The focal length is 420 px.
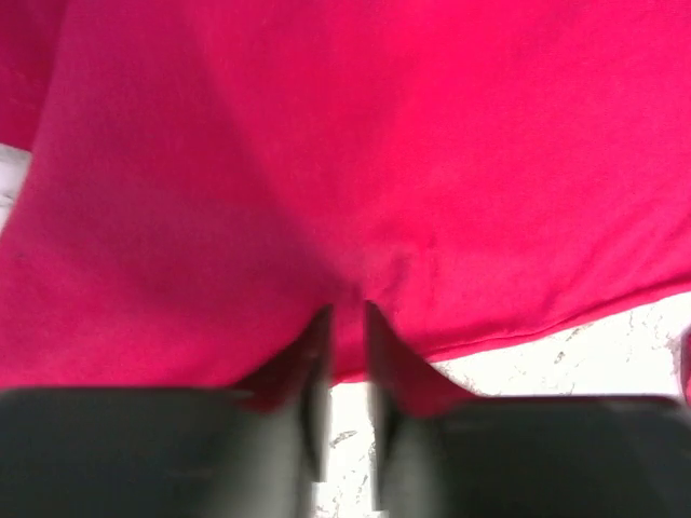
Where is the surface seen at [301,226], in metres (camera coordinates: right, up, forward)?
(-0.016, 0.011, 0.133)

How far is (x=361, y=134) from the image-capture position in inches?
4.94

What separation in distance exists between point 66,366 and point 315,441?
0.340 ft

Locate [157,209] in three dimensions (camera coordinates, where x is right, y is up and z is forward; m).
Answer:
(-0.055, 0.014, 0.119)

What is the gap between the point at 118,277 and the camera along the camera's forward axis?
12.5 centimetres

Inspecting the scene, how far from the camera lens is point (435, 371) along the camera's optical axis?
0.088 m

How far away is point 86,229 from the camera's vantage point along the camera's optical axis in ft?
0.380

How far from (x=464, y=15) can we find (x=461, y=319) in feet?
0.358

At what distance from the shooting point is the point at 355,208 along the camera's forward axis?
13.5 centimetres

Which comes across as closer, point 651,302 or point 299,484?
point 299,484

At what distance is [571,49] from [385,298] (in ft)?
0.330

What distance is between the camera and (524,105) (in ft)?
0.442

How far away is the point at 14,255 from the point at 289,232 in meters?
0.076

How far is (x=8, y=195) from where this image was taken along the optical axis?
11.1cm

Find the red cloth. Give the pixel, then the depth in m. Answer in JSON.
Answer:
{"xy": [346, 162], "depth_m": 0.128}

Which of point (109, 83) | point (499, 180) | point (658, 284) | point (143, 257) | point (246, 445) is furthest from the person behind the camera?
point (658, 284)

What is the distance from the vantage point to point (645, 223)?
17.7 cm

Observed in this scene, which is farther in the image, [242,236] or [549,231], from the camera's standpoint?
[549,231]
